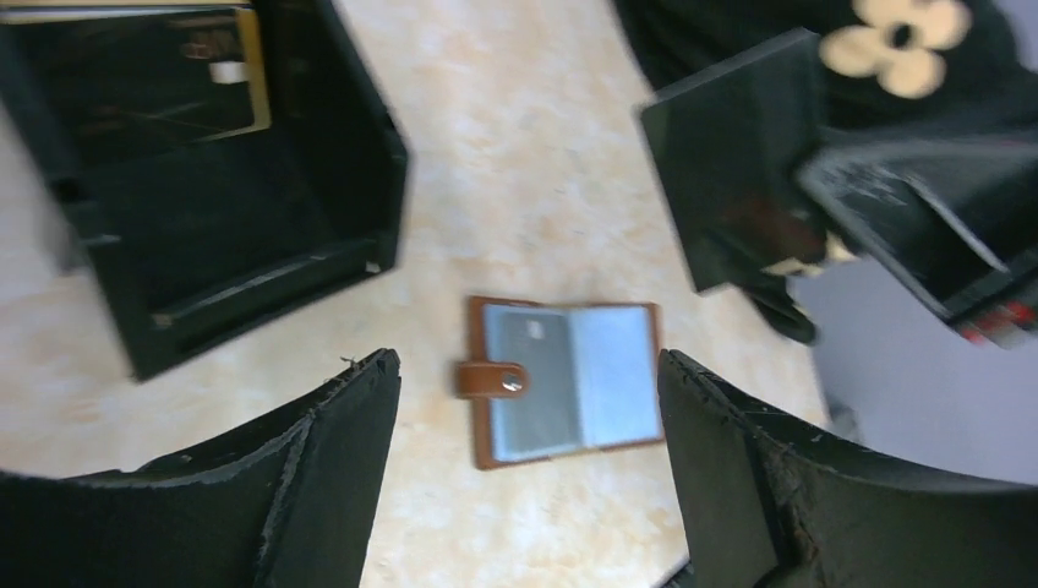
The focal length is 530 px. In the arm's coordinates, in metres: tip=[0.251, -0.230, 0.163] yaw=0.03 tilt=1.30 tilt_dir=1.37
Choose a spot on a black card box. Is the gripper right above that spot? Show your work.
Black card box: pixel (235, 226)
Going straight down, the gripper lands at: (330, 413)
Gap right in the picture ≈ -0.059 m
Gap up in the picture ≈ 0.080 m
Picture right, in the arm's axes = (cos(yaw), sin(yaw)) = (cos(0.03), sin(0.03)) = (1.000, 0.030)
Picture up, in the arm's axes = (-sin(yaw), cos(yaw)) = (-0.030, 1.000)
Move = gap right × picture right + gap up × picture up = -0.059 × (1.000, 0.030) + 0.080 × (-0.030, 1.000) = (-0.061, 0.078) m
Target = tip + move = (0.251, -0.230) + (-0.061, 0.078) = (0.190, -0.152) m
Length of the move = √((-0.061)² + 0.078²) = 0.099 m
Lined up (within 0.02 m)? 0.099 ≥ 0.02, so no
